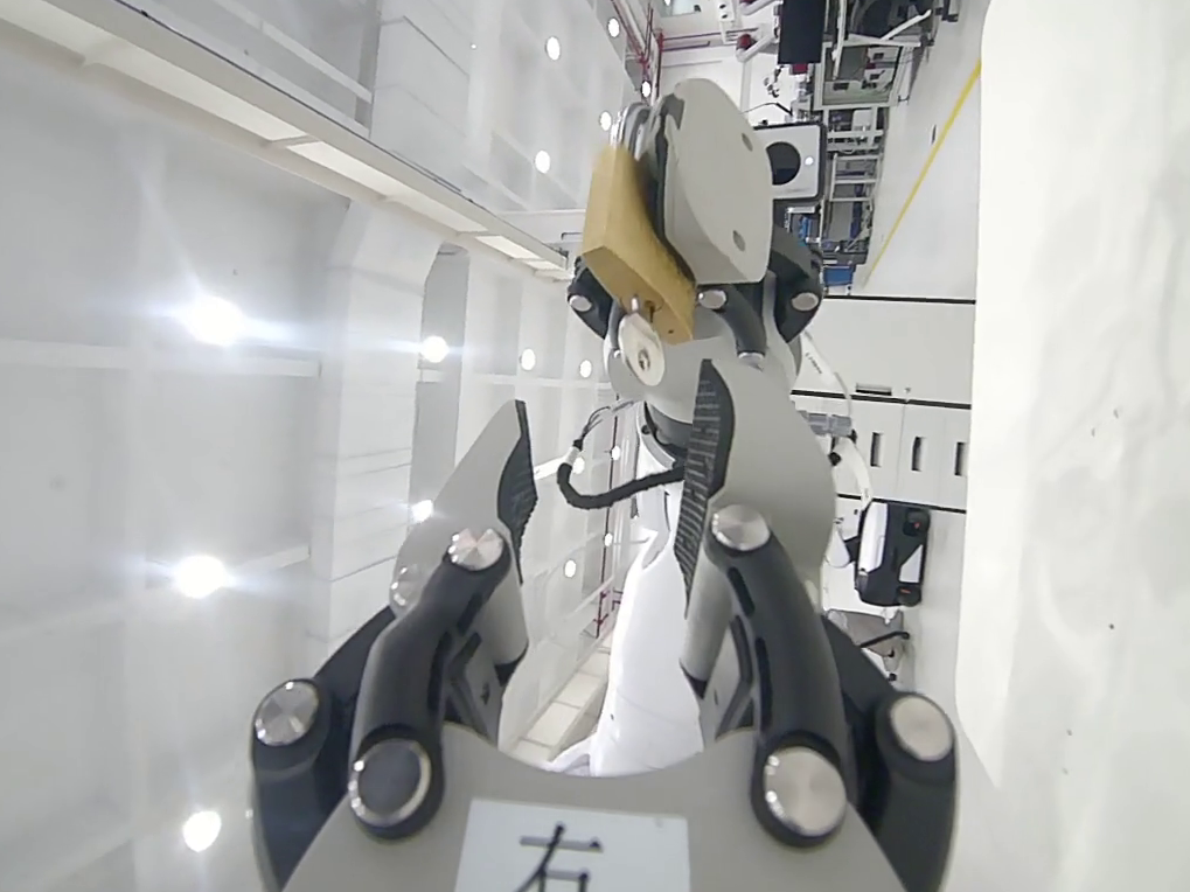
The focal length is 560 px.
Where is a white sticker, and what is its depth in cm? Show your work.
Location: (542, 876)
Opposite edges: (459, 869), (689, 890)
Size in the image = √((689 - 459)² + (890 - 869)²) = 231 px
Actual size ≈ 2.3 cm
Distance from the camera = focal length · actual size / size in the image = 560 · 2.3 / 231 = 5.6 cm
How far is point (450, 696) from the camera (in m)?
0.072
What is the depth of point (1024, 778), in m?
0.316
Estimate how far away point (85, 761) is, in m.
2.742
